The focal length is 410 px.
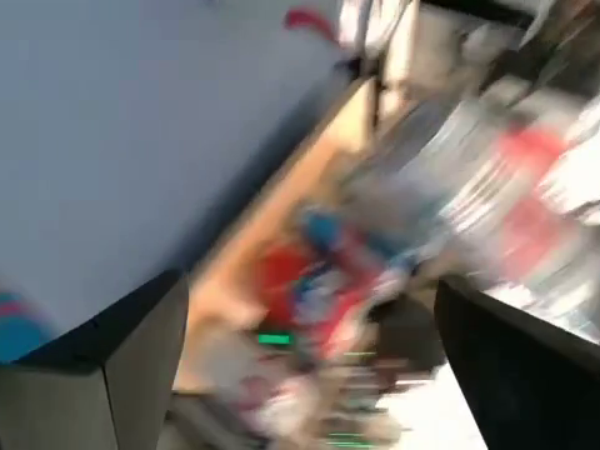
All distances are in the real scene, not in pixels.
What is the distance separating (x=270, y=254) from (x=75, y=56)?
0.26 metres

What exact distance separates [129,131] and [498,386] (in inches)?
10.61

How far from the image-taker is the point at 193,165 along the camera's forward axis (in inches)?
14.35

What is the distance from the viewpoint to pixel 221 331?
411mm

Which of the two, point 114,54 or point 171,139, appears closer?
point 114,54

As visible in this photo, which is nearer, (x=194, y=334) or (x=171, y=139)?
(x=171, y=139)

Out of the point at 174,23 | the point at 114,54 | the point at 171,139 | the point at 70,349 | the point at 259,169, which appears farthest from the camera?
the point at 259,169

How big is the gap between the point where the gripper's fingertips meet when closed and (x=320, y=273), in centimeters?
30.6

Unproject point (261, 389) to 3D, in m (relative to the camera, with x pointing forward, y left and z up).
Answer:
(0.383, 0.037, -0.156)

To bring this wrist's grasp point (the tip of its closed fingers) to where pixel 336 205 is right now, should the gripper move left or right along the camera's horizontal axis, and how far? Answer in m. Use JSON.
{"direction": "right", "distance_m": 0.036}

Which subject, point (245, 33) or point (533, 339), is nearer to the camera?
point (533, 339)

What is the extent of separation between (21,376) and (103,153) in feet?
0.84

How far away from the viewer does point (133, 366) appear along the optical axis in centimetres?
7.1

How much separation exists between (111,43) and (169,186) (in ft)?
0.46

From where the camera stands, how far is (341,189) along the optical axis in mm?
484

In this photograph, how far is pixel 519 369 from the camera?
0.08m

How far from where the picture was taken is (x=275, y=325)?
40.9cm

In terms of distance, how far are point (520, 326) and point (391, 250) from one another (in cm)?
36.4

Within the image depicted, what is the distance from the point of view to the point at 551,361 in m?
0.07

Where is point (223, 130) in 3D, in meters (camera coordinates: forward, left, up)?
(0.375, 0.072, 0.088)

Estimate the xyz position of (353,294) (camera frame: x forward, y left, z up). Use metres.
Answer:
(0.405, -0.052, -0.069)

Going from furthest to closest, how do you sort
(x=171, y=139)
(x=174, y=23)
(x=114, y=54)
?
(x=171, y=139), (x=174, y=23), (x=114, y=54)

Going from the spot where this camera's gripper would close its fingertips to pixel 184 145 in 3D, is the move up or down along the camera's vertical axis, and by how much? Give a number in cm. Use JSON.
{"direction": "up", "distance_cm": 8.6}

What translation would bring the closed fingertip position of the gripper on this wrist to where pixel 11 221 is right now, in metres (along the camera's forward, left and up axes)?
(0.127, 0.180, 0.021)

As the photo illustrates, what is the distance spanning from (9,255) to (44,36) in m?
0.14

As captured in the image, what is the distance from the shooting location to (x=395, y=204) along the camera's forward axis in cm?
45.6

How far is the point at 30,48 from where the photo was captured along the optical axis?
194 mm
